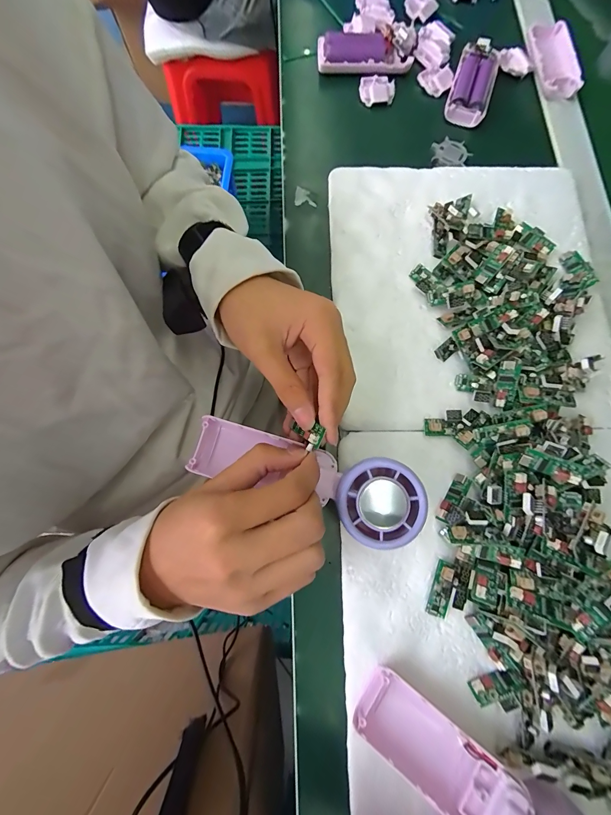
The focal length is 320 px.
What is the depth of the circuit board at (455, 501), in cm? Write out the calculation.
Edges: (465, 475), (442, 521)
True size ≈ 4.0 cm
Size in the image = √((465 − 442)² + (521 − 475)²) = 51 px
Depth = focal length × true size ÷ size in the image = 320 × 4.0 ÷ 51 = 25.1 cm
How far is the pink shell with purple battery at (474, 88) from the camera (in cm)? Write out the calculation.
Edges: (488, 38), (459, 126)
True size ≈ 10.4 cm
Size in the image = √((488 − 459)² + (126 − 38)²) = 93 px
Depth = focal length × true size ÷ size in the image = 320 × 10.4 ÷ 93 = 35.8 cm
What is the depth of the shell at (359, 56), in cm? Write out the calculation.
Edges: (317, 55), (413, 58)
True size ≈ 10.9 cm
Size in the image = √((413 − 317)² + (58 − 55)²) = 96 px
Depth = focal length × true size ÷ size in the image = 320 × 10.9 ÷ 96 = 36.3 cm
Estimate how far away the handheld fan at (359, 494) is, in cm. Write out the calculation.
Edges: (200, 437), (426, 520)
True size ≈ 16.9 cm
Size in the image = √((426 − 200)² + (520 − 437)²) = 241 px
Depth = focal length × true size ÷ size in the image = 320 × 16.9 ÷ 241 = 22.4 cm
